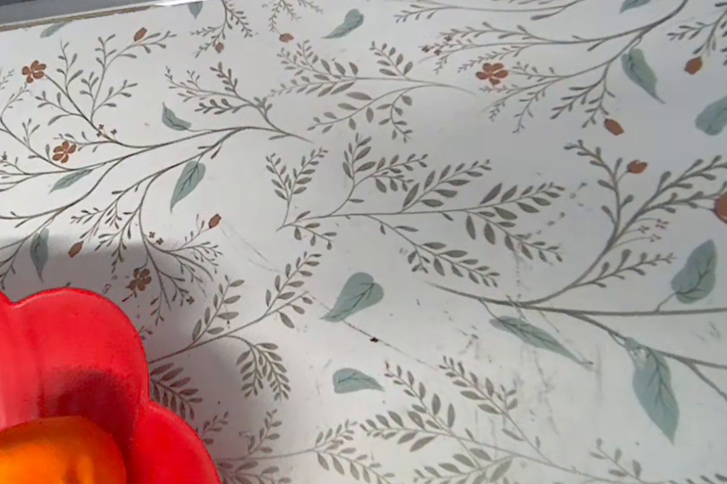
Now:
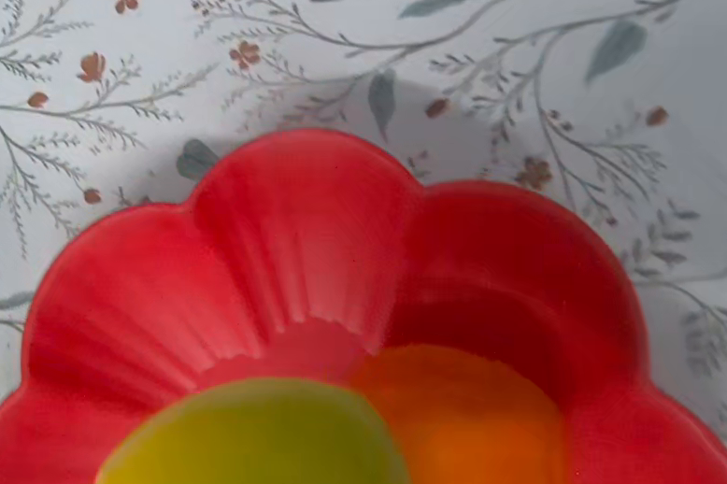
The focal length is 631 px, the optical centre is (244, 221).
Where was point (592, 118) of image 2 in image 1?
[175, 231]
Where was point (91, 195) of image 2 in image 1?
out of view
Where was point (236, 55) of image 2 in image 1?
out of view
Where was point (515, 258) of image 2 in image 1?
[85, 339]
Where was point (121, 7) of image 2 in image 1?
out of view
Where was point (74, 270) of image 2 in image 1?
out of view
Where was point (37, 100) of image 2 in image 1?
out of view
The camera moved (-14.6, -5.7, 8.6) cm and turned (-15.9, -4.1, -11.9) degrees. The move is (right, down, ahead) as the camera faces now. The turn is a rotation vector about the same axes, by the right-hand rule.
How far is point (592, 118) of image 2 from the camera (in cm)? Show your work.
Match in image 1: (175, 231)
Lens distortion: small
With the camera's turn undone = (175, 231) rotated by (15.9, 4.1, 11.9) degrees = (237, 43)
Shift in x = 237 - 592 = -355 px
Pixels from centre = 237 - 244 = -7 px
Depth = (focal length * move right - pixels from centre * move ahead) / shift = (631 * (-14.6) - (-7) * 8.6) / (-355) = (-9212.6 - (-60.2)) / (-355) = -9152.4 / (-355) = 25.8 cm
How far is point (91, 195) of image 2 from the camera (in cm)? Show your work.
Match in image 1: out of view, so can't triangulate
Estimated depth: about 30.4 cm
